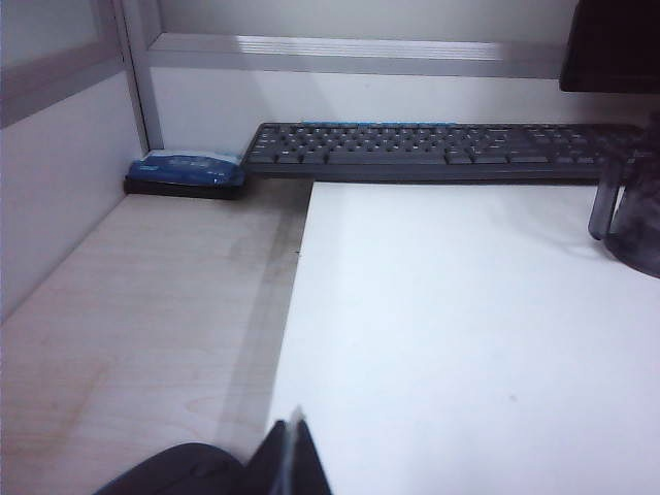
end effector tip to the keyboard @ <322, 152> distance ... 38.8 cm
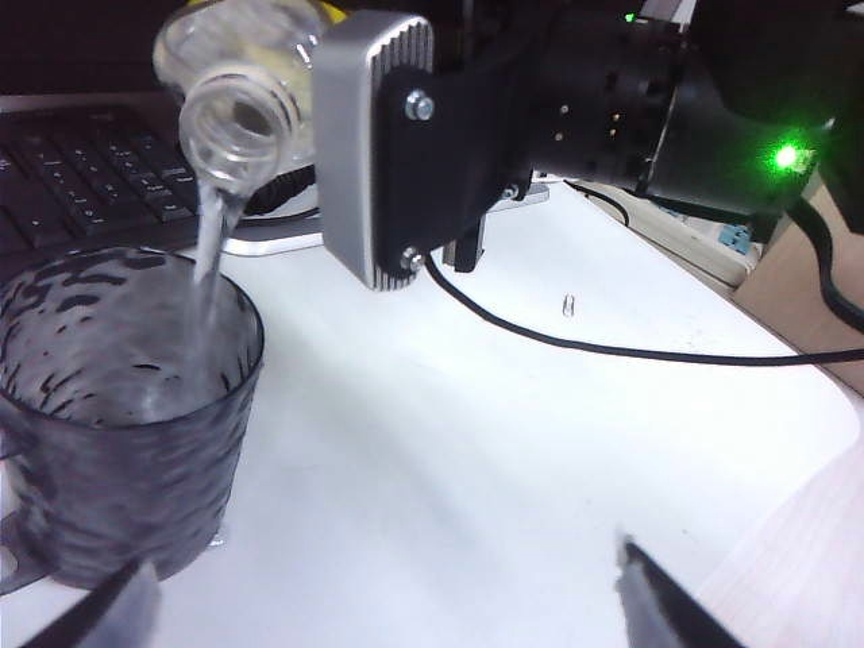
end effector tip to the keyboard @ <91, 181> distance ... 32.1 cm
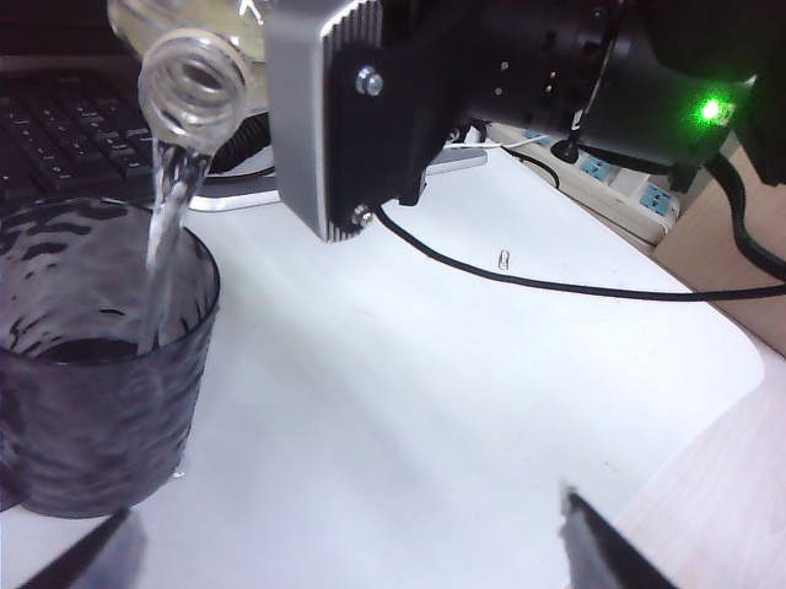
end effector tip to the keyboard @ <75, 140> distance ... 32.2 cm
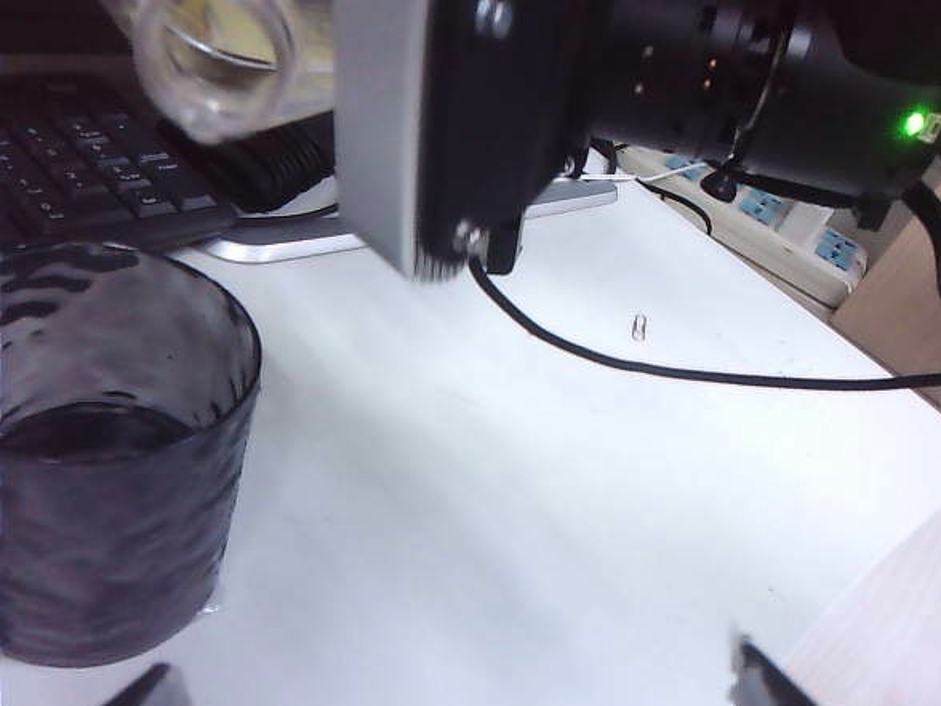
end effector tip to the keyboard @ <87, 172> distance ... 32.1 cm
